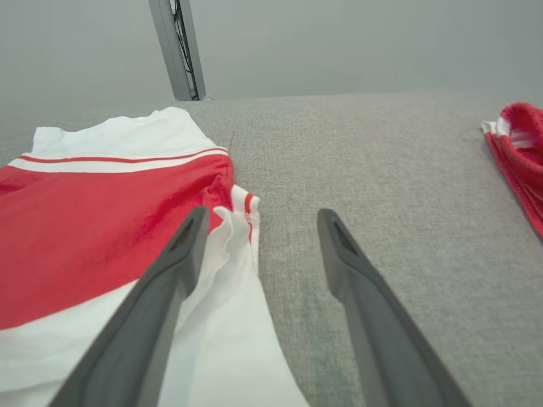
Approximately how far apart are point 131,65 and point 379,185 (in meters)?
0.576

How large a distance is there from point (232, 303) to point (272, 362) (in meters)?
0.031

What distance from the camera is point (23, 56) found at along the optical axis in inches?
20.47

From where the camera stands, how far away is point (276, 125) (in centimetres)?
25.2

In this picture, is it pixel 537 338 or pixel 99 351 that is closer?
pixel 99 351

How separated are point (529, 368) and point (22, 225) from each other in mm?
254

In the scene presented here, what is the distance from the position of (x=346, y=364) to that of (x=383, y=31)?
602 millimetres

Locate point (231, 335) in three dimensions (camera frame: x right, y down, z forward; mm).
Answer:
(-17, 55, 115)

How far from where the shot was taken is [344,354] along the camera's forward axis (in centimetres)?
11.0

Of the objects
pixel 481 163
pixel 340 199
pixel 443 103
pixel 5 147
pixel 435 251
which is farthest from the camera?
pixel 443 103

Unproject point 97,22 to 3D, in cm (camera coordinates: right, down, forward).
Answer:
(-32.4, -33.8, 49.5)

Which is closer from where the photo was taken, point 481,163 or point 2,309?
point 2,309

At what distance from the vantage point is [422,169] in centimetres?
19.6

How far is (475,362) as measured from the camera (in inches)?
4.25

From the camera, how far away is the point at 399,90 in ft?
1.956

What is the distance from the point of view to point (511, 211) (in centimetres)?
16.5

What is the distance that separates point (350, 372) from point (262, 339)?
0.036 m

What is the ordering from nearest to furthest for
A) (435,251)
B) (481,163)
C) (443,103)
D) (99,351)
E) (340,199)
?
1. (99,351)
2. (435,251)
3. (340,199)
4. (481,163)
5. (443,103)

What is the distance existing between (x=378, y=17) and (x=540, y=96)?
42.2 centimetres

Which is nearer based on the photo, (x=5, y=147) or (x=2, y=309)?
(x=2, y=309)

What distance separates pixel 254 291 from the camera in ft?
0.420

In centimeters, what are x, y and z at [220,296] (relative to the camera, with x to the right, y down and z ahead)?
(-2.4, 4.3, 12.9)

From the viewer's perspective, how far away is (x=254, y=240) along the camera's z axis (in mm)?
148
